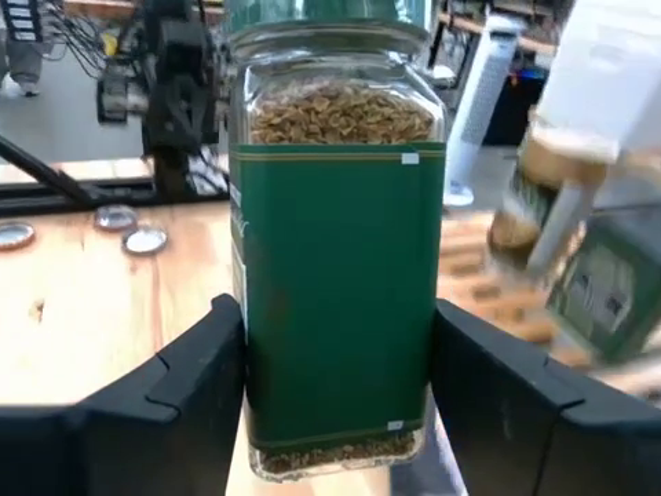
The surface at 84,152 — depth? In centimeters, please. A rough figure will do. 221cm.
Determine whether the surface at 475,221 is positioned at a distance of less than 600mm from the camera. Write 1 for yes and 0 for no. 1
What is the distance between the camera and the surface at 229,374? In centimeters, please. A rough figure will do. 8cm.
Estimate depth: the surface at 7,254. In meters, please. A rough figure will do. 0.55m.
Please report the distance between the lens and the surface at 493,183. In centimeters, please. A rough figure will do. 276cm.
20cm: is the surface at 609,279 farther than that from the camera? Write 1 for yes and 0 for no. 1
